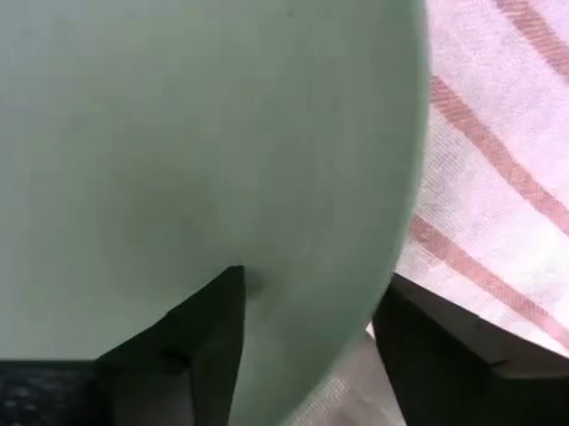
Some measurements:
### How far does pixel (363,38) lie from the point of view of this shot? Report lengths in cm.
Around 10.1cm.

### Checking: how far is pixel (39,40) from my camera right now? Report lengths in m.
It's 0.092m away.

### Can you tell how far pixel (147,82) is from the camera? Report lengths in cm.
About 10.1cm from the camera.

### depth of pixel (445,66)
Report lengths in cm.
Depth: 10.8cm.

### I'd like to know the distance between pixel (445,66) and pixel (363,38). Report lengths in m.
Around 0.025m, point to point.

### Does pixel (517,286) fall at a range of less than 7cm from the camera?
No

